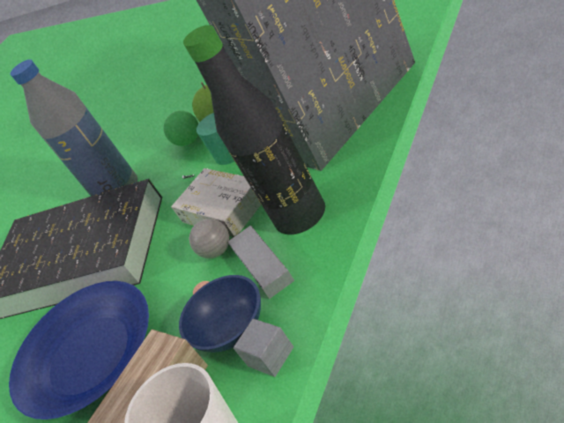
est. distance the plate located at (78, 350) to the block located at (263, 347): 24 cm
the block located at (263, 347) distance to camera: 60 cm
estimated depth of the plate located at (78, 350): 74 cm
pixel (404, 383)/the bottle located at (72, 132) closer to camera: the bottle located at (72, 132)
pixel (419, 174) depth: 165 cm
Distance (pixel (404, 383), the bottle located at (72, 132)): 77 cm
